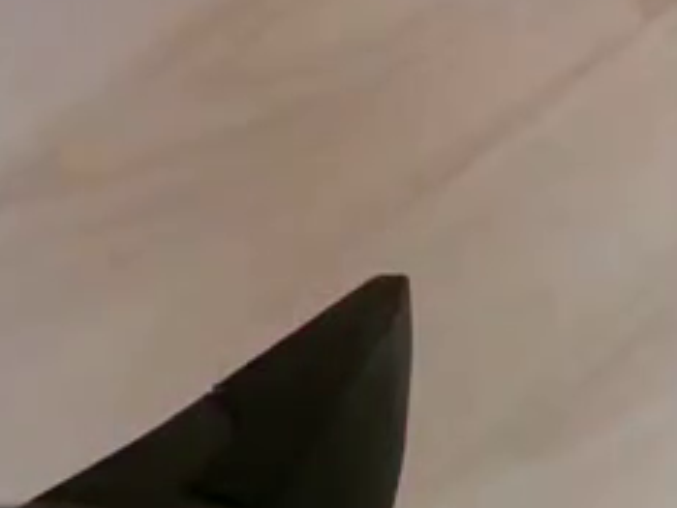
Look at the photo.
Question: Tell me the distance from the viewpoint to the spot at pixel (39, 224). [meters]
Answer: I'd estimate 0.155 m.

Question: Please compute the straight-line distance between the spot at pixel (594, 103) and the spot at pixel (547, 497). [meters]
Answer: About 0.078 m.

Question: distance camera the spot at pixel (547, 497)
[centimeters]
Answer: It's roughly 18.7 cm from the lens.

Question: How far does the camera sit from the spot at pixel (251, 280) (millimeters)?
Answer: Depth: 164 mm.

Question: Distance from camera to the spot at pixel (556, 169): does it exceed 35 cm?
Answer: No

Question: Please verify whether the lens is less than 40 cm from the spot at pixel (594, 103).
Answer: Yes

